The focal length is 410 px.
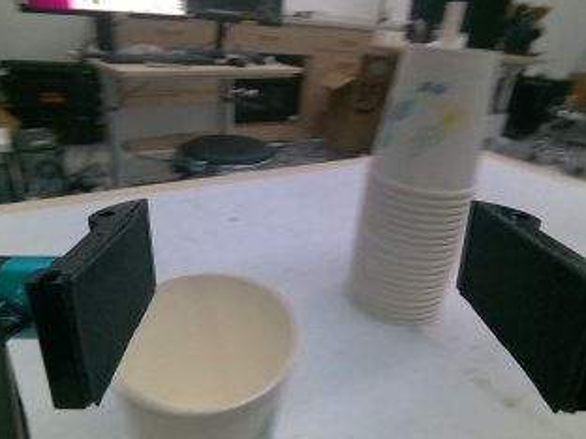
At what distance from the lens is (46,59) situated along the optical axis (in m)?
2.254

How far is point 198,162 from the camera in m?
1.224

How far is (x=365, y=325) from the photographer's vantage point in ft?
0.928

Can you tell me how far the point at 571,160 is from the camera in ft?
10.027

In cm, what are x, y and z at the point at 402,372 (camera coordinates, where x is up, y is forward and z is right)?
(-9.2, 24.8, 6.5)

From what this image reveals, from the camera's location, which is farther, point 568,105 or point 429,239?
point 568,105

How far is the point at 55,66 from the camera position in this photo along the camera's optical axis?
215.1 centimetres

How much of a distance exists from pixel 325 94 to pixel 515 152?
4.960 ft

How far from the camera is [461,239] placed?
0.275 m

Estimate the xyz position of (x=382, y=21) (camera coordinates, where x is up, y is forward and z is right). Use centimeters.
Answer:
(146.6, 303.2, 65.5)

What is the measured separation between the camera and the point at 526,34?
3.461 meters

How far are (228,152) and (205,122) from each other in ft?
2.507

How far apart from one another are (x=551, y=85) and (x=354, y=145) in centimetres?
223.5

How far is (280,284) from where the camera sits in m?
0.316

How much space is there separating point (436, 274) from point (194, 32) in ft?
7.963

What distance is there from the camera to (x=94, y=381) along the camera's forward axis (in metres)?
0.071

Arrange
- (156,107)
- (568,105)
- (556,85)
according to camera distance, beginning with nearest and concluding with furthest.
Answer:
(156,107), (556,85), (568,105)

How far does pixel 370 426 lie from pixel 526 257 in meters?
0.159

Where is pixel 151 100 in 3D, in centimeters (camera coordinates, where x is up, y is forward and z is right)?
(59.7, 199.2, -71.1)

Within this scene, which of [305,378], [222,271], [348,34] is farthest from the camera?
[348,34]

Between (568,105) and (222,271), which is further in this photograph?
(568,105)

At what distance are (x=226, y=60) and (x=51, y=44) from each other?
132.0 centimetres

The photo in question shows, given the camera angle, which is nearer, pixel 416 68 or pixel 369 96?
pixel 416 68
